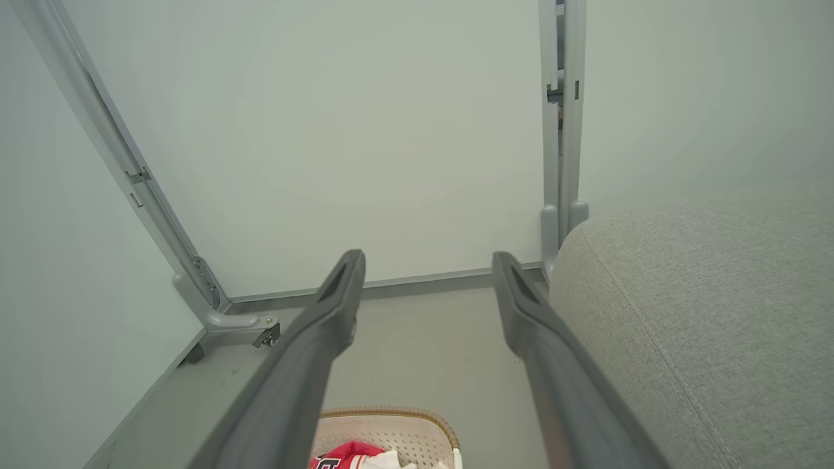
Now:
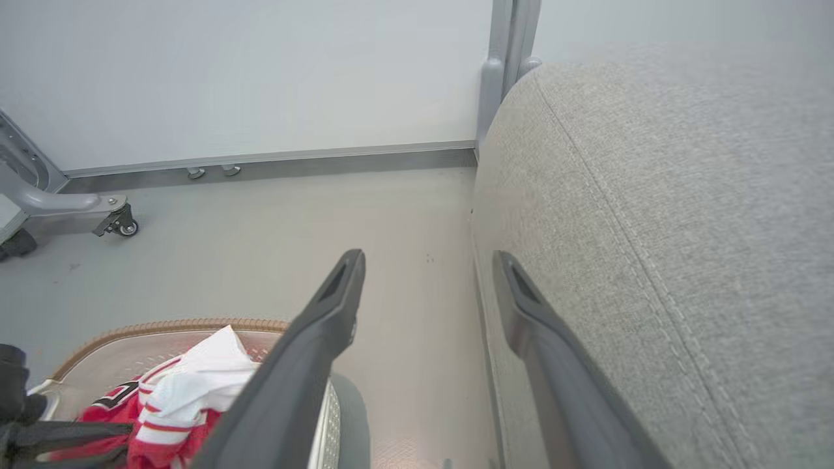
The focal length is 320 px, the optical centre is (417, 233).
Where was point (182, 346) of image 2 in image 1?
[342, 430]
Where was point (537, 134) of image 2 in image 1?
[590, 272]
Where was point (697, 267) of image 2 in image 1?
[687, 351]
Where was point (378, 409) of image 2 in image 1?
out of view
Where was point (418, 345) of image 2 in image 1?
[517, 442]
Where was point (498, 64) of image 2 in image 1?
[552, 208]
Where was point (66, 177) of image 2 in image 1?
[230, 302]
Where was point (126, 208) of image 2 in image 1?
[277, 325]
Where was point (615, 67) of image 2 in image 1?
[634, 227]
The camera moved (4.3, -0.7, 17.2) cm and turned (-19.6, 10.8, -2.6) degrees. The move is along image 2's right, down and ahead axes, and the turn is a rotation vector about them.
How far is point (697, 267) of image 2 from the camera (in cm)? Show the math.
In image 1: (687, 351)
Lens distortion: small
Corrected for the turn = (687, 351) rotated by (19.6, -10.8, 2.6) degrees = (582, 238)
Shift in x = 582 − 697 = -115 px
Pixels from centre = 582 − 417 = 165 px
Depth = (focal length × move right − pixels from centre × move ahead) / shift = (320 × 4.3 − 165 × 17.2) / (-115) = (1376 − 2838) / (-115) = -1462 / (-115) = 12.7 cm
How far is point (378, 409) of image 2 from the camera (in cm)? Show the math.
In image 1: out of view, so can't triangulate
Depth ≈ 39.7 cm
